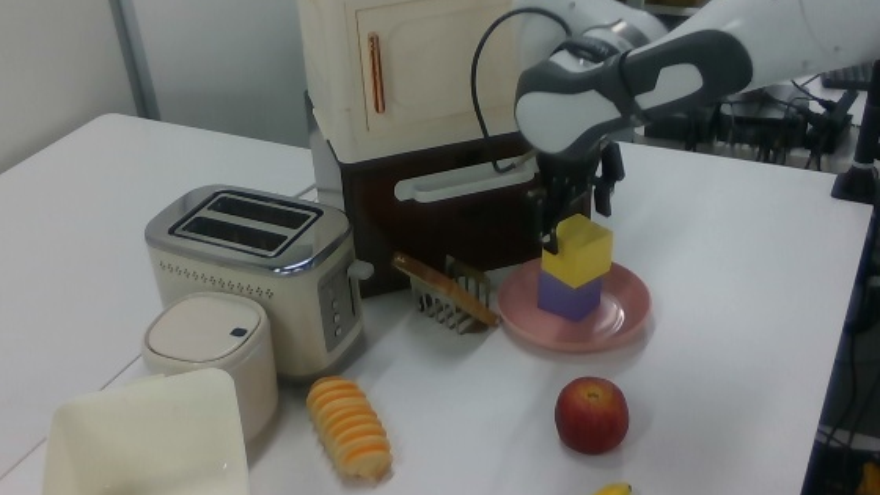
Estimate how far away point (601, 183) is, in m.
1.155
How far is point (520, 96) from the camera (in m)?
0.925
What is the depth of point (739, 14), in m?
0.753
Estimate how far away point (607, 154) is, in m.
1.159
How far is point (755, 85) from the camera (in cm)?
77.5
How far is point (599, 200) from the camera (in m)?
1.203
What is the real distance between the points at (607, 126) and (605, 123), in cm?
0.4
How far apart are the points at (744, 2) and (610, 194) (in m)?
0.453
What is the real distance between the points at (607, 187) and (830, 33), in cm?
47.6
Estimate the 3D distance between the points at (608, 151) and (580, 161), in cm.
8.6
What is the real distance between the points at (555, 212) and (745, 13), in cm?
42.2
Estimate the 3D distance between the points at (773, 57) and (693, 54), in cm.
6.0
